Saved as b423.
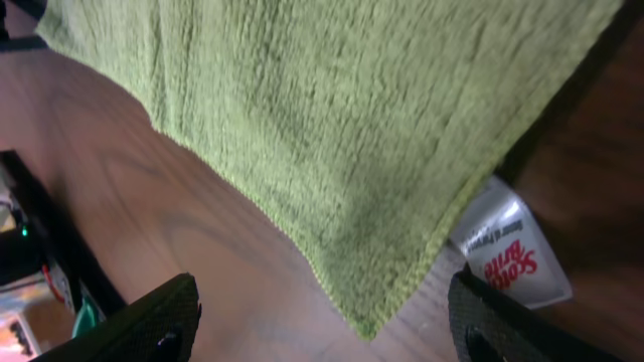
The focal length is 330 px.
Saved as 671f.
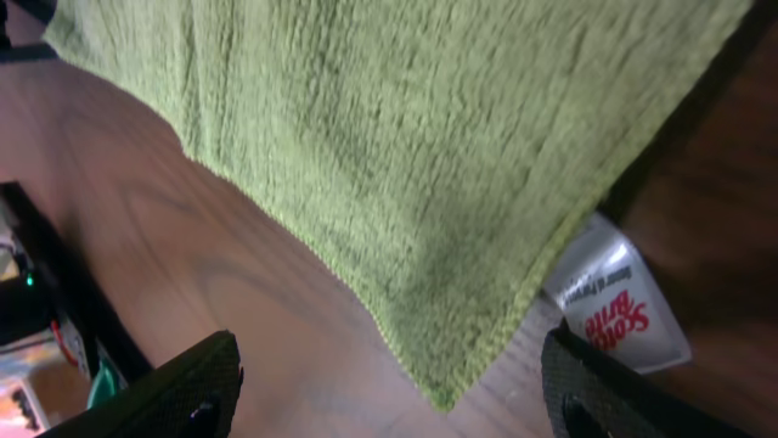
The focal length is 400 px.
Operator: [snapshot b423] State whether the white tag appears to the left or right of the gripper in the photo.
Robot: right
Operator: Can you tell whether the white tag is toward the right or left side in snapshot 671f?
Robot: right
